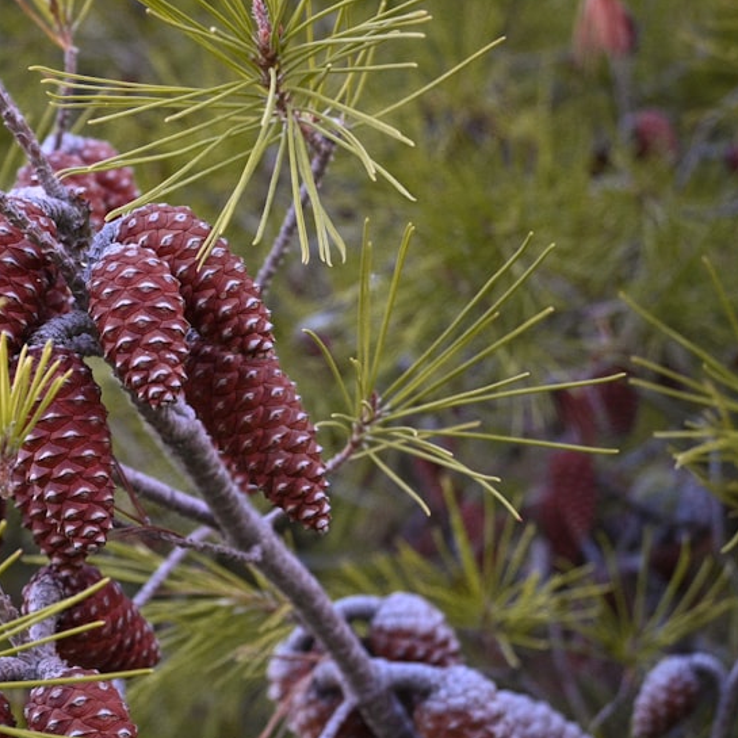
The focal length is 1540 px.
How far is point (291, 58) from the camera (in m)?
0.623
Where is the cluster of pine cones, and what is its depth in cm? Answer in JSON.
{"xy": [140, 336], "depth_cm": 57.4}
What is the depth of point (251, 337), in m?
0.615
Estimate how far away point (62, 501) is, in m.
0.573
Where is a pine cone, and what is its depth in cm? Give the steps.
Position in the image: (68, 469)
Edges: (62, 561), (73, 352)
Size in pixels = sqrt((73 - 62)**2 + (561 - 352)**2) = 209 px
True size ~ 7.8 cm
Distance from the camera = focal length * true size / size in pixels = 1540 * 7.8 / 209 = 57.5 cm
